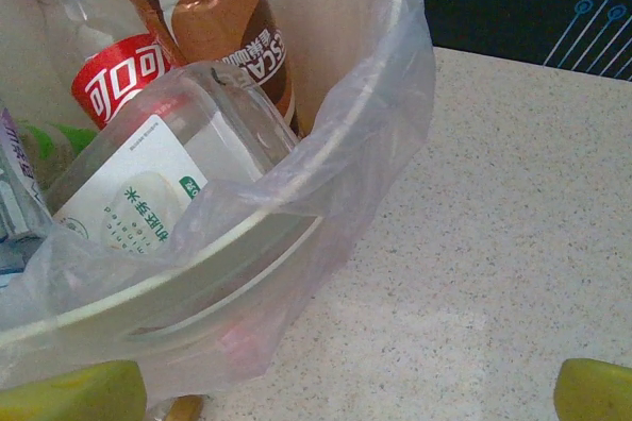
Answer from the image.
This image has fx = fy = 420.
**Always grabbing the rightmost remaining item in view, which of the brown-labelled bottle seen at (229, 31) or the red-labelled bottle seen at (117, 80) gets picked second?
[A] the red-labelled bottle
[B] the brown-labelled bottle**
[A]

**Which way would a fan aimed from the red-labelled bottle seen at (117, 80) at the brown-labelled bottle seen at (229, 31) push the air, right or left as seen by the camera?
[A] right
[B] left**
[A]

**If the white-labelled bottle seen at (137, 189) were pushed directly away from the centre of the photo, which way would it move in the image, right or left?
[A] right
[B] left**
[B]

